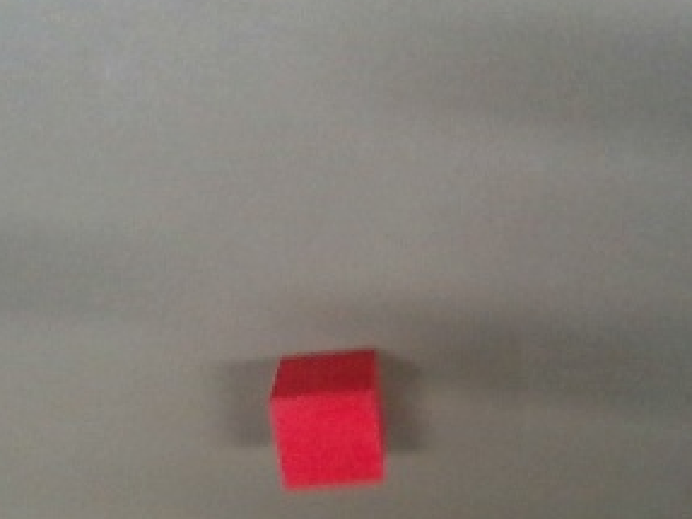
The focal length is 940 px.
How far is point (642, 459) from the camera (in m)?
0.32
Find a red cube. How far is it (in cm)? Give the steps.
Position in the image: (329, 428)
Edges: (321, 353), (331, 483)
Size in pixels = √((331 − 321)² + (483 − 353)²) = 130 px
Physical size ≈ 4.2 cm
Depth = focal length × physical size ÷ size in pixels = 940 × 4.2 ÷ 130 = 30.4 cm
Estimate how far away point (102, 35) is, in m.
0.28
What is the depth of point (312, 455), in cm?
29.9
